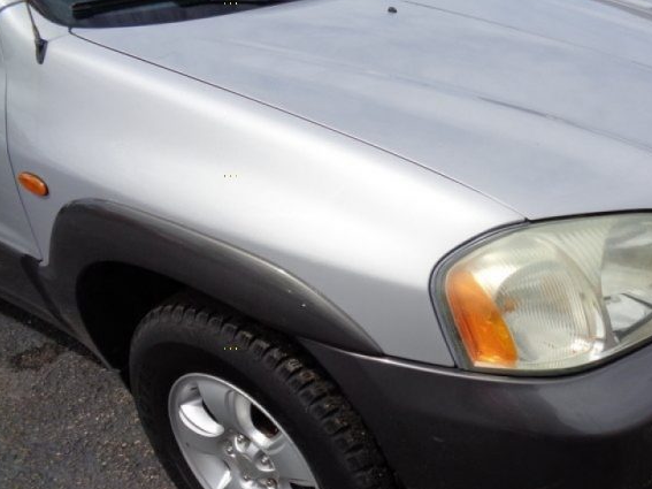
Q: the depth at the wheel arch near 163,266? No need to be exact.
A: The depth is 205cm.
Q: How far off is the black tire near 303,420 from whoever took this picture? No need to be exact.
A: Roughly 199cm.
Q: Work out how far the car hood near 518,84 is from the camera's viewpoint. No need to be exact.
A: 223cm from the camera.
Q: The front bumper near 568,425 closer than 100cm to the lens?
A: No
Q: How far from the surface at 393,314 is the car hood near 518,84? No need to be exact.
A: I'd say 61cm.
